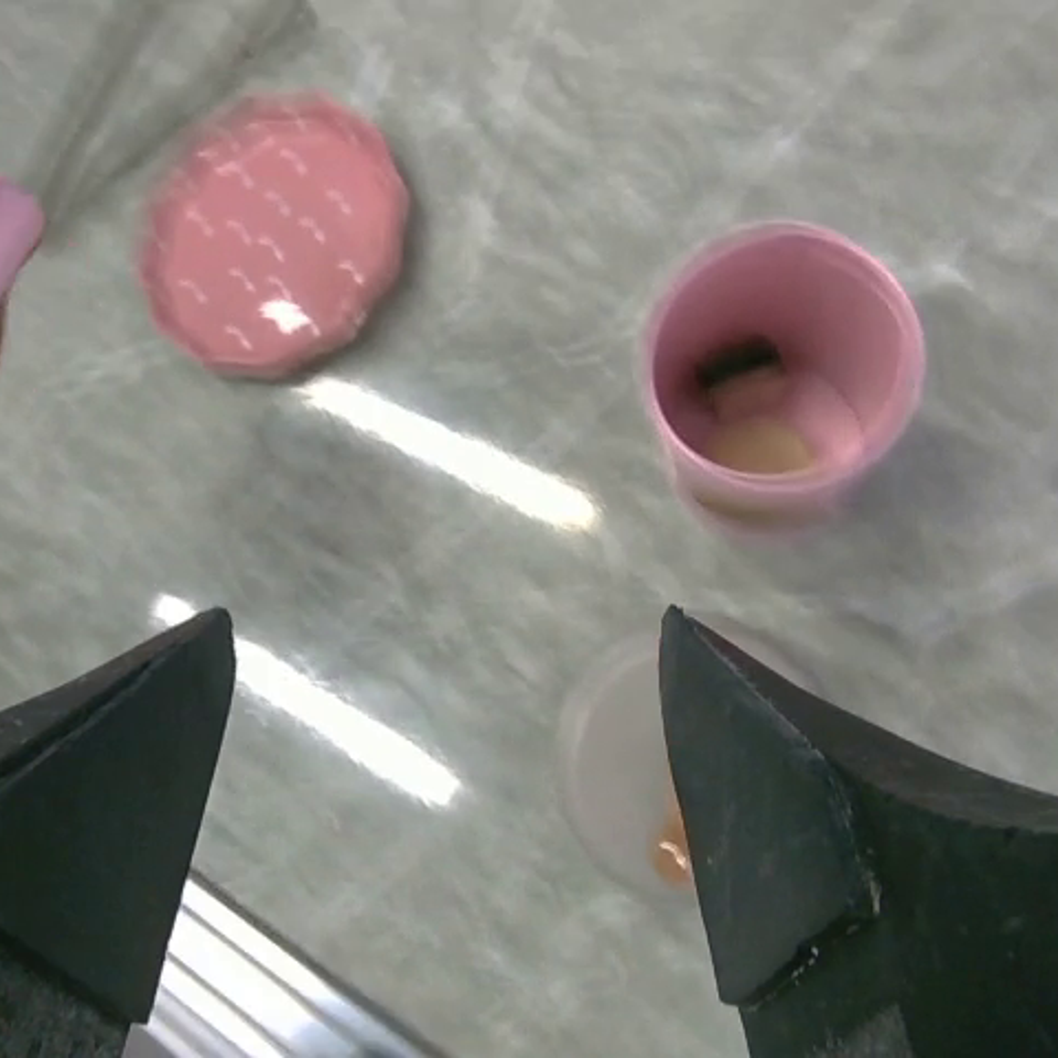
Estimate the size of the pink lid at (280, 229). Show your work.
Actual size ≈ 19.1 cm
Endpoints: (192, 353), (360, 118)
Size in pixels = √((360 − 192)² + (353 − 118)²) = 289 px
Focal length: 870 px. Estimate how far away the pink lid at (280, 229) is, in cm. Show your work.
Depth = focal length × actual size / size in pixels = 870 × 19.1 / 289 = 57.5 cm
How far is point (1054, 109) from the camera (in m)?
0.471
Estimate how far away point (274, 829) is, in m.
0.525
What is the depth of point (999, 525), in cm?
44.5
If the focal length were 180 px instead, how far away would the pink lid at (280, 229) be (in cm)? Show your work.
Depth = focal length × actual size / size in pixels = 180 × 19.1 / 289 = 11.9 cm
